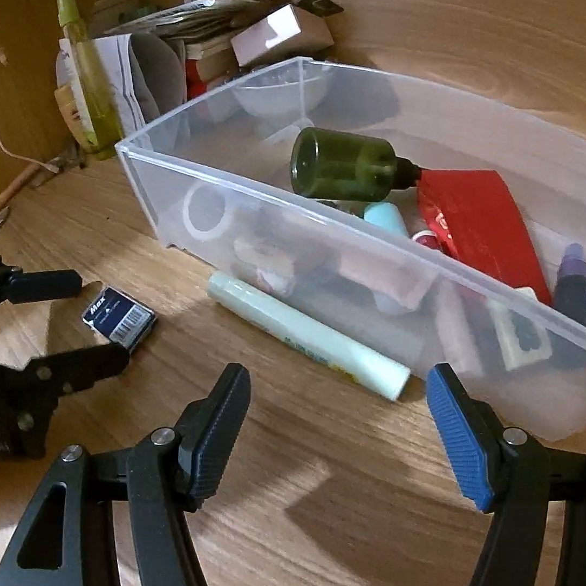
the staple box @ column 118, row 317 depth estimate (centimeters): 15.4
the pale green tube @ column 307, row 334 width estimate (centimeters): 1.5
range the pale green tube @ column 307, row 334 to the staple box @ column 118, row 317 (centimeters): 10.7
